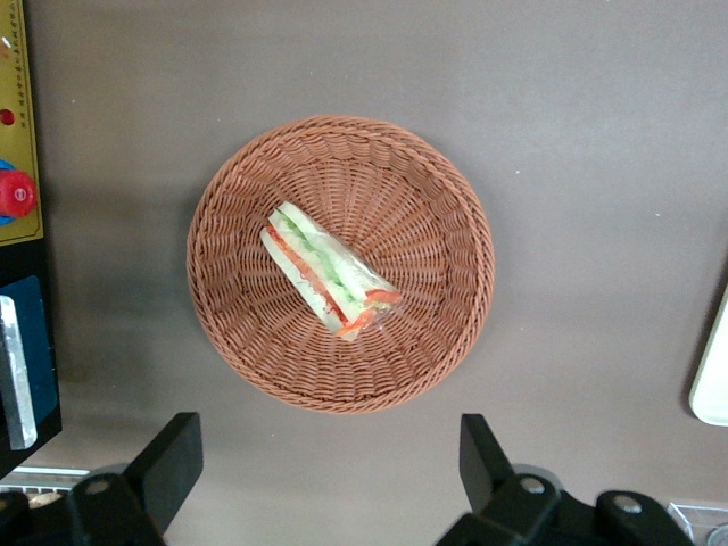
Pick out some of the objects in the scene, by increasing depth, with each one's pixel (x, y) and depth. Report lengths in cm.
1. wrapped sandwich: [346, 295], 36.2 cm
2. brown wicker basket: [377, 185], 43.7 cm

